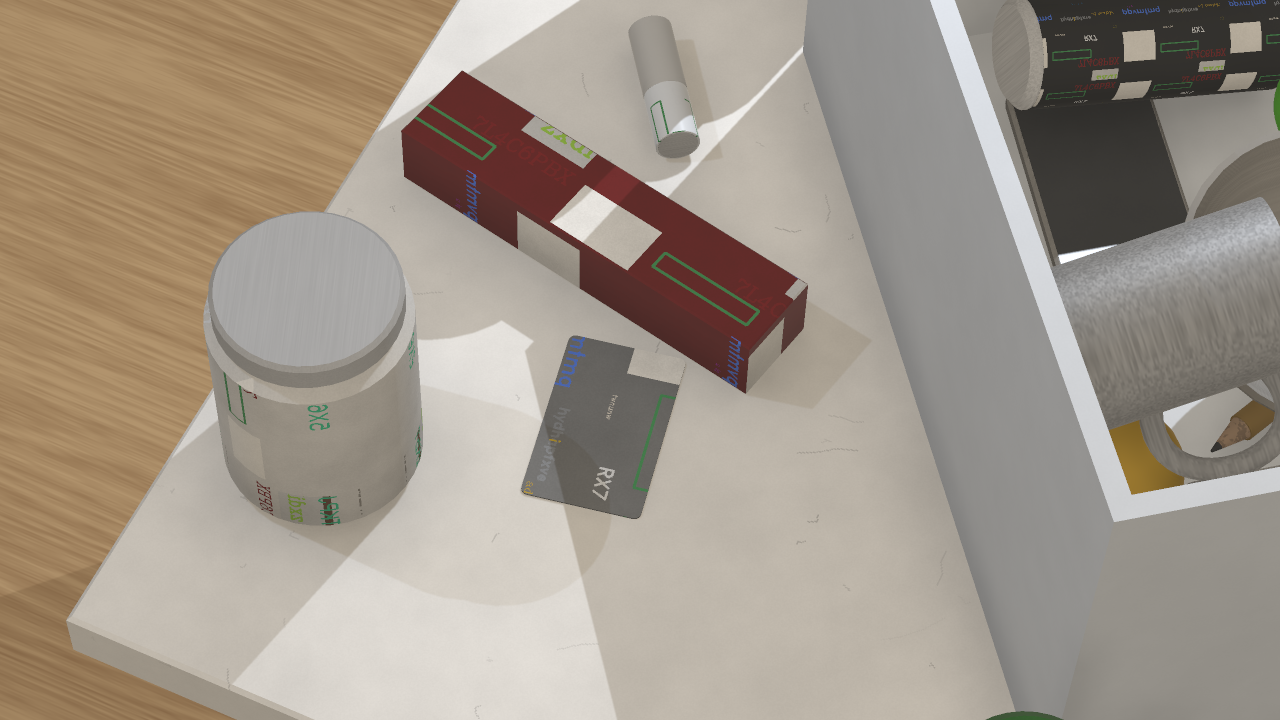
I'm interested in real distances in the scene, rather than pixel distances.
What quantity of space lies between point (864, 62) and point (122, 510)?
33.04 inches

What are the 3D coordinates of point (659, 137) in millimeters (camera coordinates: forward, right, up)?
(1563, 9, 103)

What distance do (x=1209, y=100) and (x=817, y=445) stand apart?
0.27 m

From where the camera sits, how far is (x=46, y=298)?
225.8cm

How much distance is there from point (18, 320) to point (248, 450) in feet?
2.83

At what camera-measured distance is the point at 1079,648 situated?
129.7cm

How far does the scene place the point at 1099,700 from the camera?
1.34 metres

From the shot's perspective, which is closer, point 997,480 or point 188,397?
point 997,480

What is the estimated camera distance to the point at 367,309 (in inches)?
54.26

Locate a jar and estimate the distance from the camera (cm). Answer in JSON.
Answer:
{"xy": [315, 368], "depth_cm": 136.3}

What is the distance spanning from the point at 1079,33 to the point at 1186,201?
9.5 centimetres

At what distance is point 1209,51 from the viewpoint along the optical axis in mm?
1551

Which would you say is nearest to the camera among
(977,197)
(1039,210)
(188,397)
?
(977,197)

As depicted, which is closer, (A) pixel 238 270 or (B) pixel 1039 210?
(A) pixel 238 270

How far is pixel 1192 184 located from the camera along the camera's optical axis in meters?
1.57

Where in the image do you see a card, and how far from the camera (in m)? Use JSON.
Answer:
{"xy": [603, 427], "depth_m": 1.493}

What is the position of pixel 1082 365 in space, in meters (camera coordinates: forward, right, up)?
(1.253, 0.164, -0.002)

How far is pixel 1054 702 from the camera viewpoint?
1.35m

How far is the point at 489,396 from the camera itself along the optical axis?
1.50m
